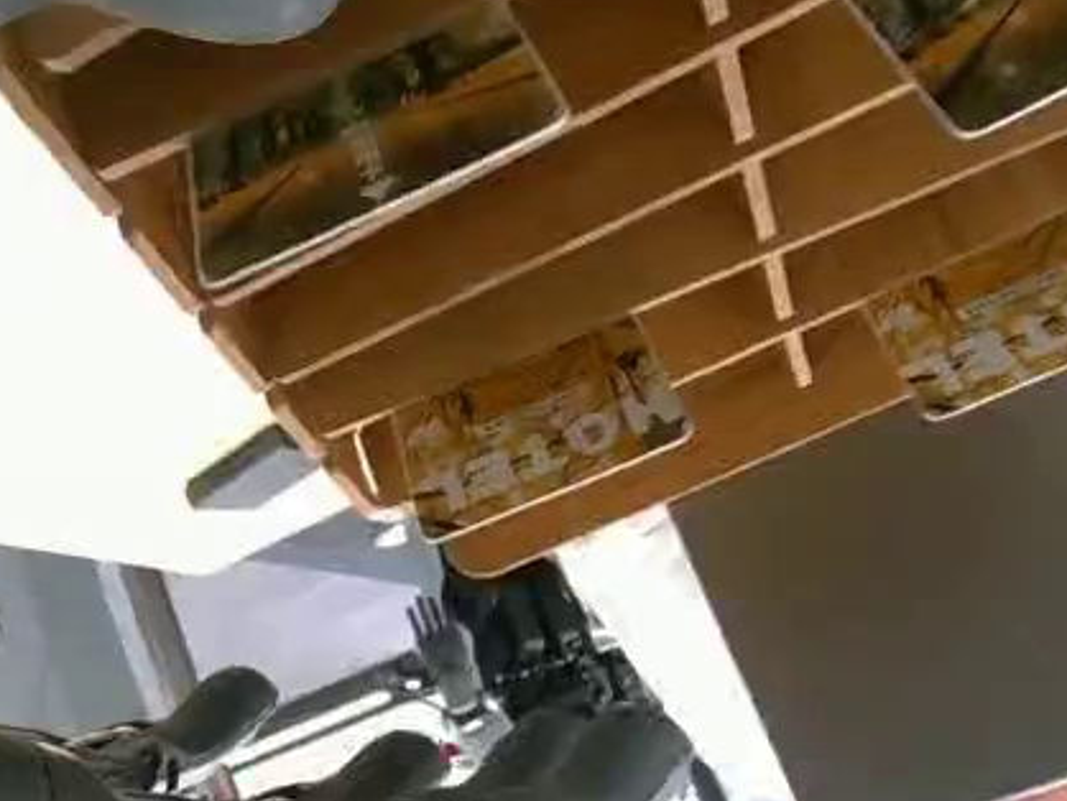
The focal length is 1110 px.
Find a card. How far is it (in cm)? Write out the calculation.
Pixel: (402, 123)
Endpoints: (194, 219), (538, 62)
Size in the image = sqrt((538 - 194)^2 + (219 - 62)^2) = 378 px
Actual size ≈ 5.4 cm
Depth = focal length * actual size / size in the image = 1110 * 5.4 / 378 = 15.9 cm
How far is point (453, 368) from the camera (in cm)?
23.1
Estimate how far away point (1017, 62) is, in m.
0.158
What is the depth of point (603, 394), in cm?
21.7
